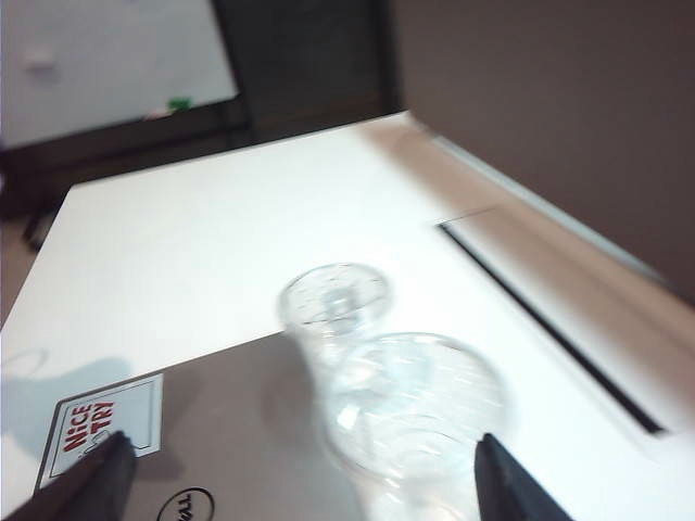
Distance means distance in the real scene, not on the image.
A straight line from the spot at 388,180 to the spot at 101,140 would be 2.23 m long.
The distance between the lens and the spot at 2,147 is 2.33 m.
The estimated distance from the spot at 261,109 to the spot at 393,377 is 2.89 m.
Relative to the camera, the spot at 261,109 sits at a depth of 3.08 m.
Comparing how far the spot at 101,140 and the spot at 388,180 are from the camera, the farther is the spot at 101,140.
With the spot at 156,486 set to zero depth, the spot at 66,46 sits at 1.87 m.
The vector from the spot at 66,46 to the spot at 156,486 has a length of 2.47 m.
